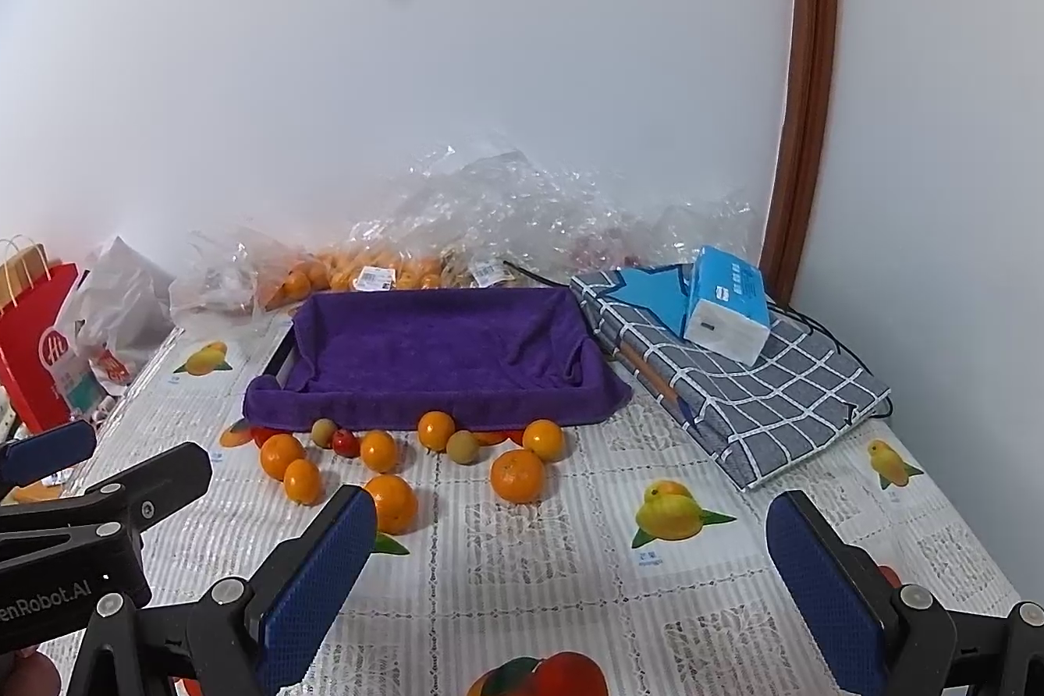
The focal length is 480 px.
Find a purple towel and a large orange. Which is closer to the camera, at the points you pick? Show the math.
Purple towel: pixel (504, 358), depth ≈ 50.2 cm
Large orange: pixel (516, 474), depth ≈ 34.5 cm
Comparison: 34.5 < 50.2
Answer: large orange
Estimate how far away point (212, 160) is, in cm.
55.1
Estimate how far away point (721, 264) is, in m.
0.557
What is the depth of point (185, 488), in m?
0.111
